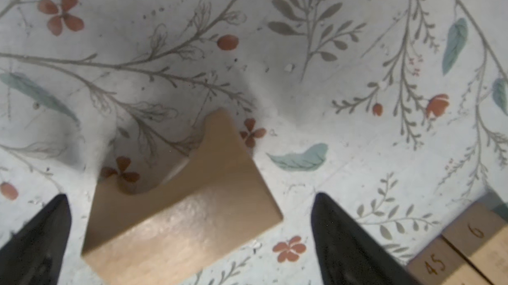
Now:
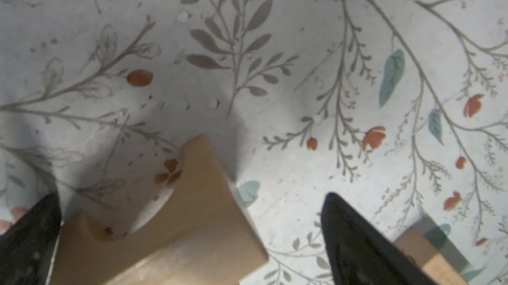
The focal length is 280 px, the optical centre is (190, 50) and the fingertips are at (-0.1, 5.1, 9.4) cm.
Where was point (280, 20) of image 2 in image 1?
out of view
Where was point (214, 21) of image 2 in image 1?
out of view
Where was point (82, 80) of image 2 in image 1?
[181, 44]
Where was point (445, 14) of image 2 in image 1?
out of view
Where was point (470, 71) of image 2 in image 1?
out of view
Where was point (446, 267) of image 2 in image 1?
out of view
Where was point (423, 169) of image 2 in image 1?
[487, 141]
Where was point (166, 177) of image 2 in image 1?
[245, 135]
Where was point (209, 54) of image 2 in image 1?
[286, 22]
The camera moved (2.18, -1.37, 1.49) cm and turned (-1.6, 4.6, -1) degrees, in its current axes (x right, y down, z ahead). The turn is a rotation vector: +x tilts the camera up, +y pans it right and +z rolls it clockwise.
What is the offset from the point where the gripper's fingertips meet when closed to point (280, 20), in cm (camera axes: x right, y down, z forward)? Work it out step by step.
Same point in image 1: out of view, so can't triangulate
Estimated depth ≈ 9.4 cm
Right of the camera = (x − centre x) × depth ÷ focal length = (280 − 190) × 9.4 ÷ 280 = 3.0 cm
Down from the camera = (y − centre y) × depth ÷ focal length = (20 − 50) × 9.4 ÷ 280 = -1.0 cm
Offset = (right, down, depth) − fingertips = (3.0, -1.0, 9.4) − (-0.1, 5.1, 9.4) = (3.1, -6.1, 0.0) cm
Between the fingers? no
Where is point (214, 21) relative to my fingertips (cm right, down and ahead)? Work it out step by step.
Same point in image 1: out of view, so can't triangulate
Estimated depth ≈ 8.9 cm
Right of the camera = (x − centre x) × depth ÷ focal length = (214 − 190) × 8.9 ÷ 280 = 0.8 cm
Down from the camera = (y − centre y) × depth ÷ focal length = (21 − 50) × 8.9 ÷ 280 = -0.9 cm
Offset = (right, down, depth) − fingertips = (0.8, -0.9, 8.9) − (-0.1, 5.1, 9.4) = (0.9, -6.0, -0.5) cm
Between the fingers? no
